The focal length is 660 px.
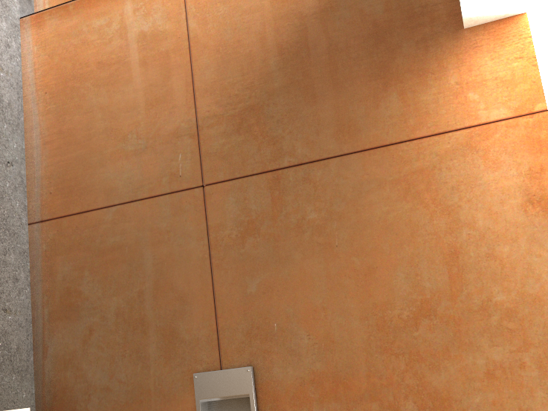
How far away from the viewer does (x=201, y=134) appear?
250 cm

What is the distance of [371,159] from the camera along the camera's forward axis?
7.41 feet

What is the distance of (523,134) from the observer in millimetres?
2106

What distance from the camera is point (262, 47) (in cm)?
249

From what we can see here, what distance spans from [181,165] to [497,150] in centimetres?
113

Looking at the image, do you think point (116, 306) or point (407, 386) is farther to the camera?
point (116, 306)

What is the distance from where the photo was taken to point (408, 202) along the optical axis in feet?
7.17

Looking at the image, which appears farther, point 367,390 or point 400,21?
point 400,21

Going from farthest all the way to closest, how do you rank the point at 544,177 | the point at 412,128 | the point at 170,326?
the point at 170,326 → the point at 412,128 → the point at 544,177

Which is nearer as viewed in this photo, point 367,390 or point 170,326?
point 367,390

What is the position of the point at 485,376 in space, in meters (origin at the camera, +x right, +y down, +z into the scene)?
(0.65, 0.52, 2.00)

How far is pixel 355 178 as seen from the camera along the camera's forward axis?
2264mm

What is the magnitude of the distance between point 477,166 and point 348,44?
642 millimetres

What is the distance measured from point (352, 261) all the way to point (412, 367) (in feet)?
1.29

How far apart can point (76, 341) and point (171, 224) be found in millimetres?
585

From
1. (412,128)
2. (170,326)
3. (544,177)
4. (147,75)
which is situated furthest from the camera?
(147,75)

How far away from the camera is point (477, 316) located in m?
2.04

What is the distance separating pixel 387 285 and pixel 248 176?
643mm

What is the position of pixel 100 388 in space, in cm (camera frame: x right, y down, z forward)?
(-65, 68, 243)

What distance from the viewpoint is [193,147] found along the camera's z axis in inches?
98.5

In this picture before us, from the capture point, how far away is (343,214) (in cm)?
225

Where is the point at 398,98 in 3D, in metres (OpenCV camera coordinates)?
(0.43, -0.37, 2.27)

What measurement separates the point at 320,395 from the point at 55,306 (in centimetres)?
111
